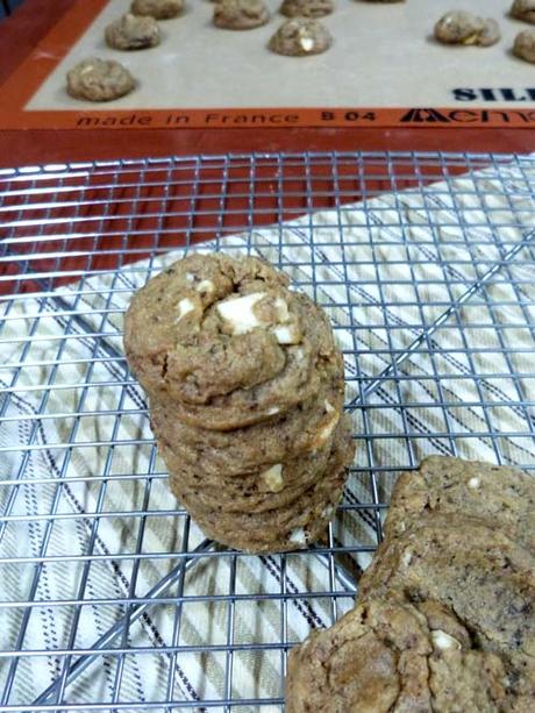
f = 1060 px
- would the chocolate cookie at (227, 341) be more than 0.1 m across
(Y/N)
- N
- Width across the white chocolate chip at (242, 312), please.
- 0.011 m
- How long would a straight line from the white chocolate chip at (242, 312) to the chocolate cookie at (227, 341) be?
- 0.012 m
